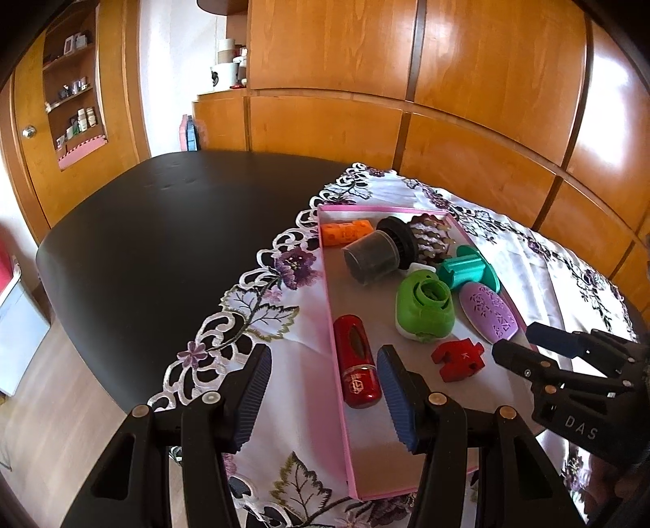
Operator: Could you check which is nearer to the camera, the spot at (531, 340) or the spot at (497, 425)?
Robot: The spot at (497, 425), it seems.
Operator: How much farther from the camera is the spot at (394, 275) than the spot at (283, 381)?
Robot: The gap is 0.081 m.
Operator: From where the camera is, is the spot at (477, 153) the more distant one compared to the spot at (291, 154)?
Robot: No.
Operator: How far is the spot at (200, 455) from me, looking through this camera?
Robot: Roughly 0.047 m.
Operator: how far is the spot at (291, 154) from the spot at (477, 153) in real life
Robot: It's about 0.434 m.
